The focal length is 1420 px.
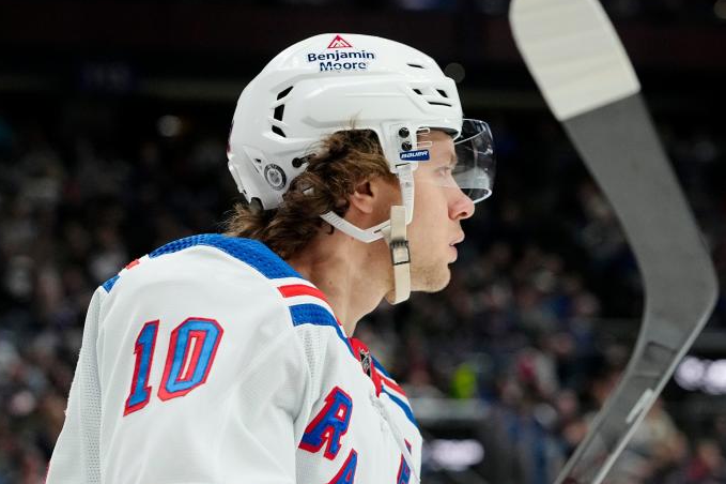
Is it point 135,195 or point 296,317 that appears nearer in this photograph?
point 296,317

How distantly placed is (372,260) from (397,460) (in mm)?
321

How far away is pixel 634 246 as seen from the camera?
152cm

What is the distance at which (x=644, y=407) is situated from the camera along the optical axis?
4.84ft

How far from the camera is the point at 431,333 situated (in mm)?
13072

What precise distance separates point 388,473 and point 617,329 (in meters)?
12.0

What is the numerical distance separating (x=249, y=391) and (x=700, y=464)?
8.69 meters

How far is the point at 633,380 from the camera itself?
58.3 inches

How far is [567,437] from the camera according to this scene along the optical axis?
10.1m

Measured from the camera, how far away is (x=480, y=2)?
61.1 feet

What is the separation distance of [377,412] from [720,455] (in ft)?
29.1

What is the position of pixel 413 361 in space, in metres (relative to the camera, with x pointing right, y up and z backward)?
(0.41, -0.96, -11.46)

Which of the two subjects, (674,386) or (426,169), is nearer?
(426,169)

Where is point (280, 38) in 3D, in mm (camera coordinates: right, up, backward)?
(-1036, 2563, -17964)

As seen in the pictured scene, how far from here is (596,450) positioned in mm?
1464

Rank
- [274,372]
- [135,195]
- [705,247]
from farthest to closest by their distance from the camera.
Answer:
[135,195]
[274,372]
[705,247]

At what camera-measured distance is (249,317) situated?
1777 millimetres

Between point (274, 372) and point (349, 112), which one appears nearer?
point (274, 372)

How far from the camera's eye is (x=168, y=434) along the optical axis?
5.44 feet

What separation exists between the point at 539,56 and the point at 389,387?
3.00 feet

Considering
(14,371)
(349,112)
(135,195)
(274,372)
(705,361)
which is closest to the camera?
(274,372)

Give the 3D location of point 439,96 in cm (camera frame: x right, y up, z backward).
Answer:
(12, 23, -225)

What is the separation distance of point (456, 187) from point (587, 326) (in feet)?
36.9
